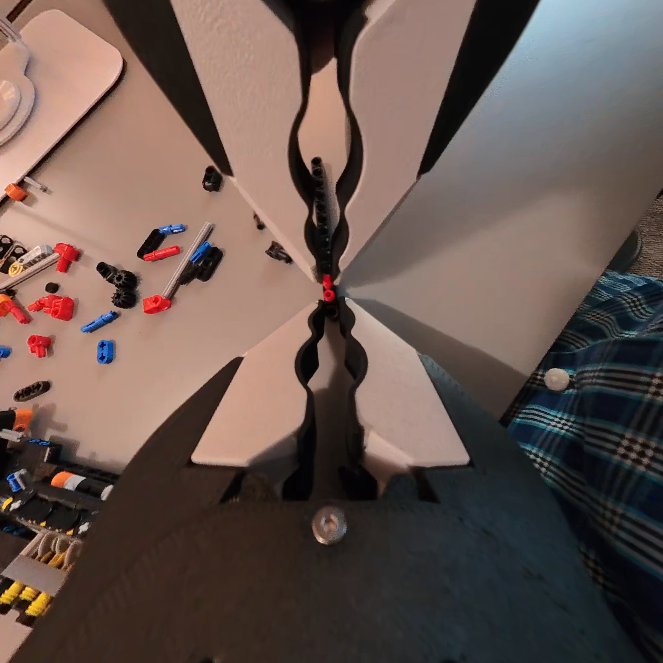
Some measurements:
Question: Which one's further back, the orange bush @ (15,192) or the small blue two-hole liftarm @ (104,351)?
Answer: The orange bush.

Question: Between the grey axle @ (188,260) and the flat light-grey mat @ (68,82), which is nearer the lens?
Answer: The grey axle.

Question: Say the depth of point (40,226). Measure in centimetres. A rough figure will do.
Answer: 22 cm.

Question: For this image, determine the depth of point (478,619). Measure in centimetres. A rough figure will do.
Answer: 4 cm.

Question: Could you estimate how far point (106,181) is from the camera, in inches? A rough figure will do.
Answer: 8 in.

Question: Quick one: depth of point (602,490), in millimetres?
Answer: 89 mm.

